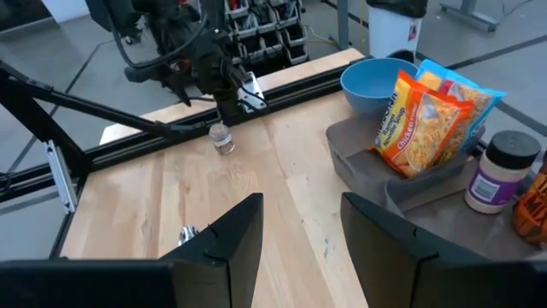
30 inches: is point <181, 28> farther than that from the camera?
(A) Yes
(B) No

B

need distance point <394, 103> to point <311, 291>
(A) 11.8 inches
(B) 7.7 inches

A

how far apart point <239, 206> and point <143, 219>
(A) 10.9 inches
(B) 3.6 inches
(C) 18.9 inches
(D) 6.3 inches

C

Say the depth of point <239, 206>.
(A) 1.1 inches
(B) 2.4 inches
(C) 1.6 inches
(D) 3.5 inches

D

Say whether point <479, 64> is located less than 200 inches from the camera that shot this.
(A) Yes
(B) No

A

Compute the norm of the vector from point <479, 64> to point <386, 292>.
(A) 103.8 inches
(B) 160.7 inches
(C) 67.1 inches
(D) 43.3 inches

A

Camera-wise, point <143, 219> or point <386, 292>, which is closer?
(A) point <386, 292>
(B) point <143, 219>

A

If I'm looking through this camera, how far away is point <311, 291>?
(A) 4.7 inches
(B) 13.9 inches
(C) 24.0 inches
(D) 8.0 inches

B

